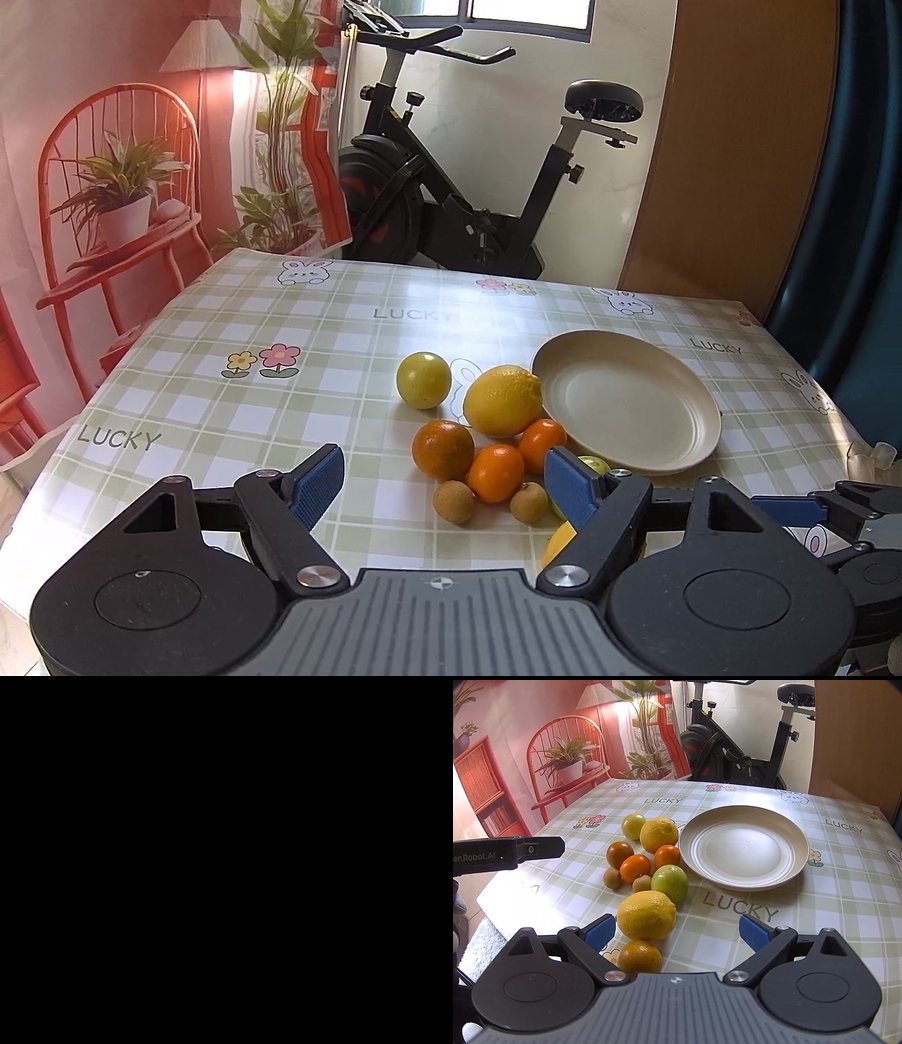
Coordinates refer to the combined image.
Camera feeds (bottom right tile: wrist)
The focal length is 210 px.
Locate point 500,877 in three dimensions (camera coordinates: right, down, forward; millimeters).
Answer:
(-404, 31, 353)

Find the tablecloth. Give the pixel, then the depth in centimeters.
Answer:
[817, 918], 20.1 centimeters

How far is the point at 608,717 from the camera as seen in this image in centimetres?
81.9

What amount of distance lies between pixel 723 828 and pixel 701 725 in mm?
1055

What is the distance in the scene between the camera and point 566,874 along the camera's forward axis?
32.8 cm

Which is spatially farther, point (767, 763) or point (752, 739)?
point (752, 739)

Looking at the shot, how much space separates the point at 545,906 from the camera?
27.8 centimetres

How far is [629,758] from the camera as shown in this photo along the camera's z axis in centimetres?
104.8

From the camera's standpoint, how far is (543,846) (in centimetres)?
13.7

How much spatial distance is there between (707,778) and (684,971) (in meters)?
1.297

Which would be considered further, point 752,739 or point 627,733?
point 752,739

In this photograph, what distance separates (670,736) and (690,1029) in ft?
4.530

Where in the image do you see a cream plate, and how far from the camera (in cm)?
(743, 873), 27.2 cm

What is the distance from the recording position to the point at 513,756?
600 millimetres

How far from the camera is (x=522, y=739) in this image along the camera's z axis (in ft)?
1.940

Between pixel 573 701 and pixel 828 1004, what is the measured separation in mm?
1117

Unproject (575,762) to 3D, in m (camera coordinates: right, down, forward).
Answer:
(-0.481, -0.486, 0.830)

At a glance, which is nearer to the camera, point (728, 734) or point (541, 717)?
point (541, 717)

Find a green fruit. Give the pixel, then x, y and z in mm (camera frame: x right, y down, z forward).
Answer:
[669,883], at (-7, 20, 233)

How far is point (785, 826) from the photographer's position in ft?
1.001
